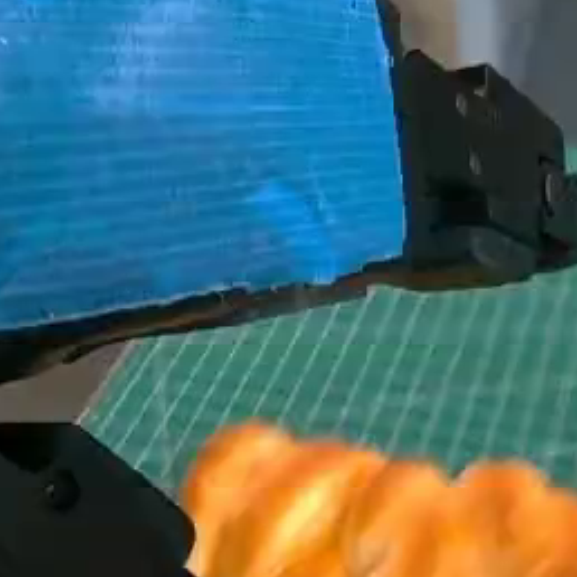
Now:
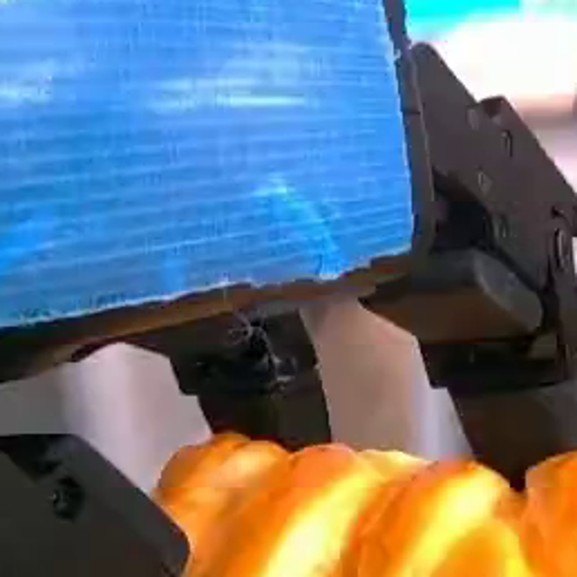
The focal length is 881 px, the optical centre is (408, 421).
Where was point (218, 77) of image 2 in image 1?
moved
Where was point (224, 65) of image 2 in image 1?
moved
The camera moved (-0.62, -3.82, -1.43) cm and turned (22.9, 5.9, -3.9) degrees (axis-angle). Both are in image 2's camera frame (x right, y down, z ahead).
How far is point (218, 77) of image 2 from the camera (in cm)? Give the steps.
Match in image 1: it moved, so can't triangulate
Estimated depth ≈ 6.8 cm
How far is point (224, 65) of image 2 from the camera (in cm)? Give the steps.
Match in image 1: it moved, so can't triangulate
Estimated depth ≈ 6.9 cm
